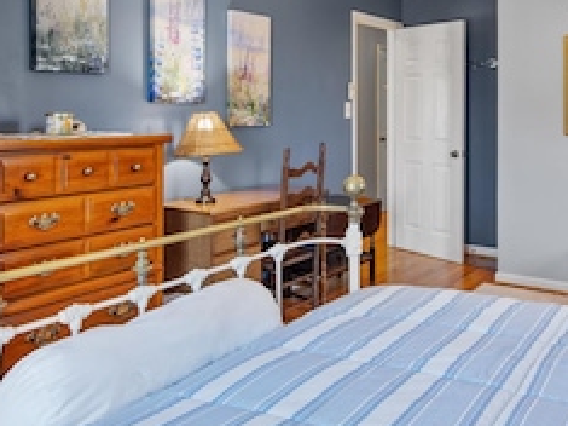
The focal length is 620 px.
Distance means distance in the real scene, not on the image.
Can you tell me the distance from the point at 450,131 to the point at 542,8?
1340 mm

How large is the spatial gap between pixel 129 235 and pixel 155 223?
14 cm

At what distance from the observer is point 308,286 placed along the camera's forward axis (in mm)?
3759

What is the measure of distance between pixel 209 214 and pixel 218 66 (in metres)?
1.12

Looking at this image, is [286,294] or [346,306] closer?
[346,306]

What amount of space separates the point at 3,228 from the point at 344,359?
52.1 inches

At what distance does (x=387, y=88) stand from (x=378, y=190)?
1084mm

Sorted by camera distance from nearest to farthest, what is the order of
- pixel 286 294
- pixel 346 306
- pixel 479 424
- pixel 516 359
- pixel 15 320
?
pixel 479 424, pixel 516 359, pixel 346 306, pixel 15 320, pixel 286 294

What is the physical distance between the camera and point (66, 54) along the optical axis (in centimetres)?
287

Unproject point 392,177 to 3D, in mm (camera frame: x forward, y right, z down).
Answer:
(5471, 995, -338)

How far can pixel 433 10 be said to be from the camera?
5283mm

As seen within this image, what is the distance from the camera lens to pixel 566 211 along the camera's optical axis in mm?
4110

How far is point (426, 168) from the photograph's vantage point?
5.24m

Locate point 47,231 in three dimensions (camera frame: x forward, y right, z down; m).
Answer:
(2.31, -0.82, 0.04)

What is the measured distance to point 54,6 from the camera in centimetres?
279

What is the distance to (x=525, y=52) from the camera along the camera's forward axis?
4092 millimetres

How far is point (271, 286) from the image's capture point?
11.7ft

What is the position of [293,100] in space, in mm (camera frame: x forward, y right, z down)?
(4358, 88, -821)

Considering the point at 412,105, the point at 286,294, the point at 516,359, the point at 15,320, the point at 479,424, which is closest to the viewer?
the point at 479,424

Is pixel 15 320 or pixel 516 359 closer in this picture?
pixel 516 359

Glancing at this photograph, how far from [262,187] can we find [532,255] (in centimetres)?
195

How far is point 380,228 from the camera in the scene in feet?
13.7

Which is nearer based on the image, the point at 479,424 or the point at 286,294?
the point at 479,424
